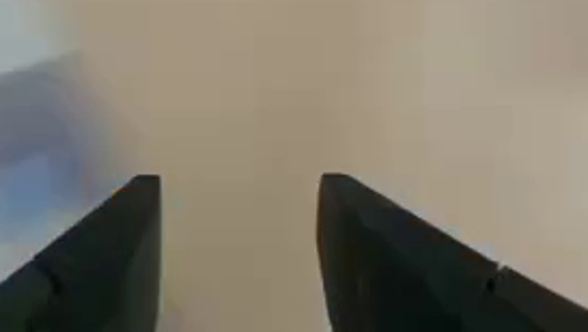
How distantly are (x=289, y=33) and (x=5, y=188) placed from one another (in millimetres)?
88

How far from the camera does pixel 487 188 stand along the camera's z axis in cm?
21.7

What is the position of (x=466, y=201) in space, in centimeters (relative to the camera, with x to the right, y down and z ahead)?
(4.8, 0.9, 21.4)

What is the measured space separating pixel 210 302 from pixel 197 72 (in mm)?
61

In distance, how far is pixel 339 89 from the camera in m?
0.201

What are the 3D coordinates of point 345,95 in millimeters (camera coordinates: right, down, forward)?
(14, -20, 202)

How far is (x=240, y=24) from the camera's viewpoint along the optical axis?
192 millimetres

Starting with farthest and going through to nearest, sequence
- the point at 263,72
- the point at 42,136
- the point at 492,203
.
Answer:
1. the point at 492,203
2. the point at 263,72
3. the point at 42,136

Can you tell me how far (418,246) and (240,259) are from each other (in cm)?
11.3

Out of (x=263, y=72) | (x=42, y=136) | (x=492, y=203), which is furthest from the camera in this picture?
(x=492, y=203)

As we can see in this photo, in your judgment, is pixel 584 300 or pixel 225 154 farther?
pixel 584 300

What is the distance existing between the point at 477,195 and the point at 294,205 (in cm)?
5.5

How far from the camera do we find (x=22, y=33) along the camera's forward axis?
6.73 inches

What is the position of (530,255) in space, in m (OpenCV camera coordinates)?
(0.066, 0.025, 0.221)

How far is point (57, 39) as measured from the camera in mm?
174

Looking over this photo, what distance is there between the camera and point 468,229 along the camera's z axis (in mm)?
215

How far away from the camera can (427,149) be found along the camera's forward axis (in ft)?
0.691

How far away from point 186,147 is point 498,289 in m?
0.123

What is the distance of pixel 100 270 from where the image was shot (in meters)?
0.074

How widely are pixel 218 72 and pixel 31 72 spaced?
50 mm

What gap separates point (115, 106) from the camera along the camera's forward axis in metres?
0.180

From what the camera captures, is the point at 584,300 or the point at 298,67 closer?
the point at 298,67

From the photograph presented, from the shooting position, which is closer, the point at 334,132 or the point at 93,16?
the point at 93,16
